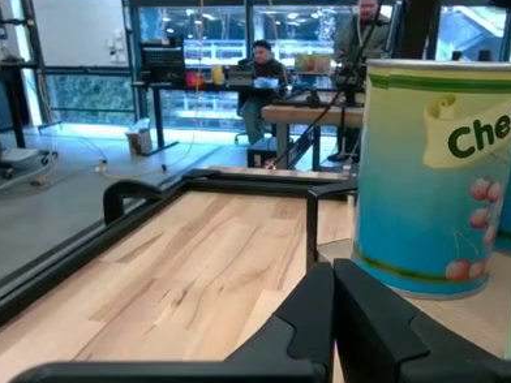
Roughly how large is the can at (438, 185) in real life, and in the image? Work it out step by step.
Real size ≈ 9.7 cm
Edge pixels: (430, 296), (449, 62)
Apparent size = √((449 - 430)² + (296 - 62)²) = 235 px
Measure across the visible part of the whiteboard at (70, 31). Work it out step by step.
Real size ≈ 105.2 cm
Edge pixels: (37, 31), (124, 31)
Apparent size = 124 - 37 = 87 px
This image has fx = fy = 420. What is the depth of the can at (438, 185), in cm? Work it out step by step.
Distance from the camera = focal length · real size / apparent size = 420 · 9.7 / 235 = 17.3 cm
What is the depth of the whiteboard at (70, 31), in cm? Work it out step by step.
Distance from the camera = focal length · real size / apparent size = 420 · 105.2 / 87 = 507.9 cm
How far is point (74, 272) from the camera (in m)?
0.504
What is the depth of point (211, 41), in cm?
479.3
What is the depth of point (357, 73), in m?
1.970
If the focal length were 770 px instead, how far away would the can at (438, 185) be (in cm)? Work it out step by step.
Distance from the camera = focal length · real size / apparent size = 770 · 9.7 / 235 = 31.8 cm
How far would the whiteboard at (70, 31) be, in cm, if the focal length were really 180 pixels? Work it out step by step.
Distance from the camera = focal length · real size / apparent size = 180 · 105.2 / 87 = 217.7 cm
